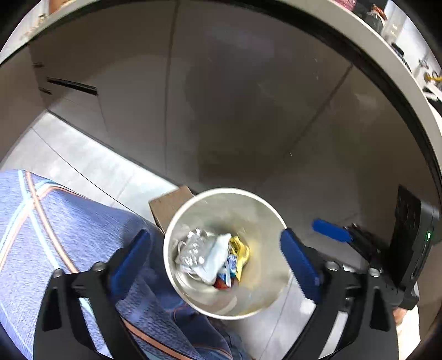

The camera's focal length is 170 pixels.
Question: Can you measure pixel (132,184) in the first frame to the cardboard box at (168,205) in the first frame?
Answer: approx. 36.5 centimetres

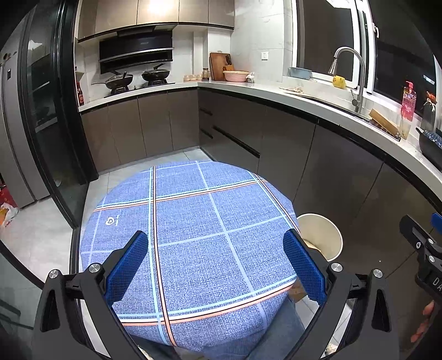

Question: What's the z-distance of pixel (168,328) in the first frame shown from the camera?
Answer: approx. 8.6 centimetres

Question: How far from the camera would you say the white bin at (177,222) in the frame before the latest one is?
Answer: approx. 21.8 centimetres

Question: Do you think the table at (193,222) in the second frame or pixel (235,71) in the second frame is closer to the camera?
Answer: the table at (193,222) in the second frame

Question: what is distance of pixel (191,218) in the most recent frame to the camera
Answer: approx. 40.3 centimetres

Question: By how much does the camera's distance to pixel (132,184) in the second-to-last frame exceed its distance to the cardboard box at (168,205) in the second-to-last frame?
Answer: approx. 25.1 centimetres

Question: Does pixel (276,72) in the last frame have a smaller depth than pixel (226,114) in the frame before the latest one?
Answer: no

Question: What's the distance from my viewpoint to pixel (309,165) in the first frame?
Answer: approx. 37.4 centimetres

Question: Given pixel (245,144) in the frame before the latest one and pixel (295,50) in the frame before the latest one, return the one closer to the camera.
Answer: pixel (295,50) in the frame before the latest one

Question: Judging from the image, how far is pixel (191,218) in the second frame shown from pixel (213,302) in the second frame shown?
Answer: approx. 20.8 centimetres

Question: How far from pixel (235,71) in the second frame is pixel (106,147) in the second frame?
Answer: approx. 155.2 centimetres

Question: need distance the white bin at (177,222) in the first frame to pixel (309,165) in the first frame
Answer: approx. 33.5 centimetres

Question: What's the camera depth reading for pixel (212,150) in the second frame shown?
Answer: approx. 171.4 centimetres

